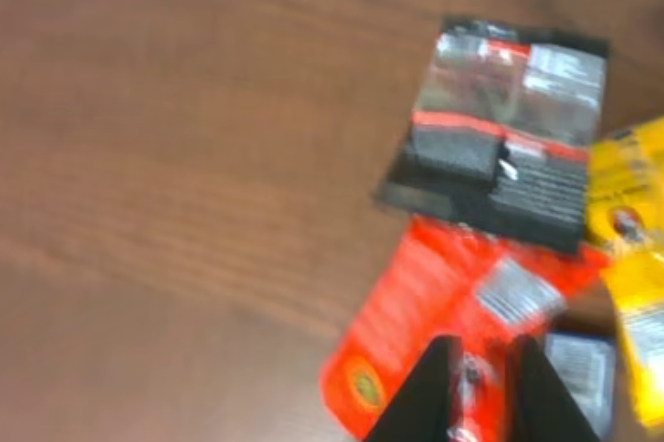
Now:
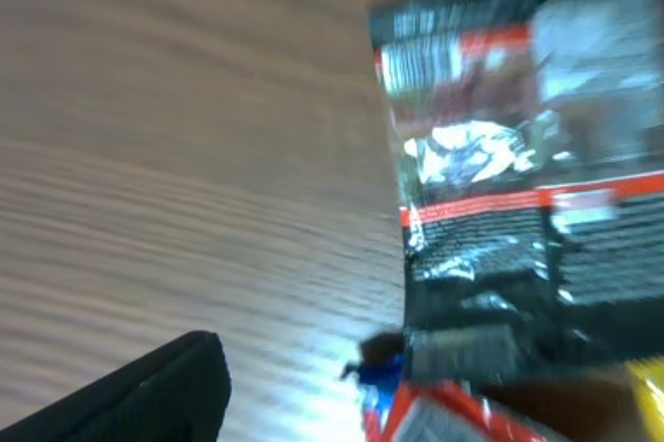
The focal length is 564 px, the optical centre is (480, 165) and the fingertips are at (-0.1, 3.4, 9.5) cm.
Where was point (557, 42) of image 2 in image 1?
[543, 61]
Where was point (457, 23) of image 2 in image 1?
[489, 34]
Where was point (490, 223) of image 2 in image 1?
[466, 135]
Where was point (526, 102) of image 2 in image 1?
[514, 81]
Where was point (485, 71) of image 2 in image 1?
[495, 60]
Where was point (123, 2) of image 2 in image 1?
out of view
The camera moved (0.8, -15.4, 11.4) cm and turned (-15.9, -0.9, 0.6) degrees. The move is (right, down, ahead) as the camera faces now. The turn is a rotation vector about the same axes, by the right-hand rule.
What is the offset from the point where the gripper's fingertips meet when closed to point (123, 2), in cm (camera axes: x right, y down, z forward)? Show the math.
In image 1: out of view, so can't triangulate
Estimated depth ≈ 24.9 cm
Right of the camera ≈ -16.0 cm
Down from the camera ≈ -7.3 cm
From the fingertips = (right, down, depth) - fingertips = (-16.0, -7.3, 24.9) - (-0.1, 3.4, 9.5) = (-15.9, -10.7, 15.4) cm
Between the fingers? no
